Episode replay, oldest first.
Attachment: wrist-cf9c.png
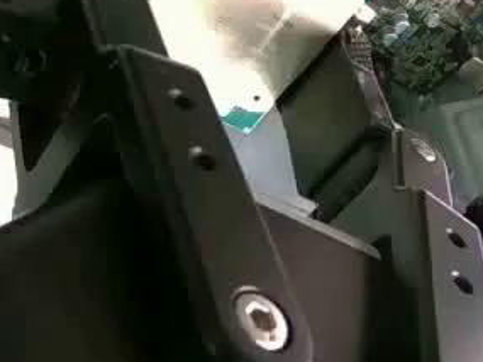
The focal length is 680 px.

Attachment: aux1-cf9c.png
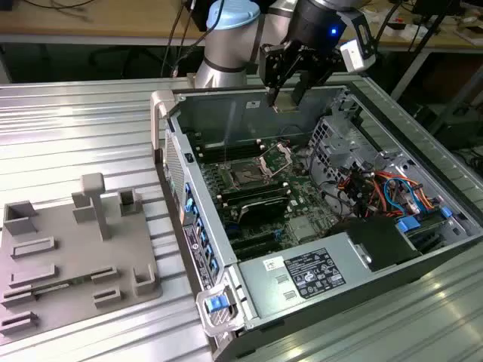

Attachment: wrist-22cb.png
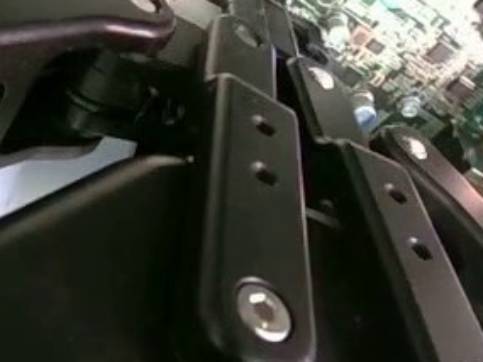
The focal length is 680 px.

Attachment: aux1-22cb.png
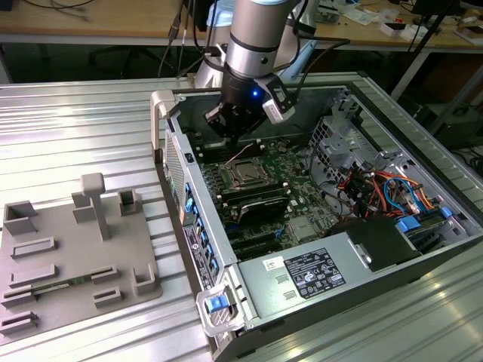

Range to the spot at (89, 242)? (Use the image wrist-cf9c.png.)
Around 0.075 m.

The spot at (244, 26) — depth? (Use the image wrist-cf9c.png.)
The spot at (244, 26) sits about 0.150 m away.

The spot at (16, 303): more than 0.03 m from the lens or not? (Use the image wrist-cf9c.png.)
Yes

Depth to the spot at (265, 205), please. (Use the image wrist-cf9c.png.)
The camera is 0.099 m from the spot at (265, 205).

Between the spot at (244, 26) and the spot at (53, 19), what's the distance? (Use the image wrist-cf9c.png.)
Estimated: 0.052 m.

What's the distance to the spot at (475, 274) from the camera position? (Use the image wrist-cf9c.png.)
Roughly 0.103 m.

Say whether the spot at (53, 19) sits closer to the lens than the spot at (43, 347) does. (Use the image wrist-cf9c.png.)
No

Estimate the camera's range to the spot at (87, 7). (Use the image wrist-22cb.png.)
0.106 m from the camera.

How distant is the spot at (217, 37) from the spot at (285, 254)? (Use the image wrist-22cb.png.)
It's about 0.054 m.

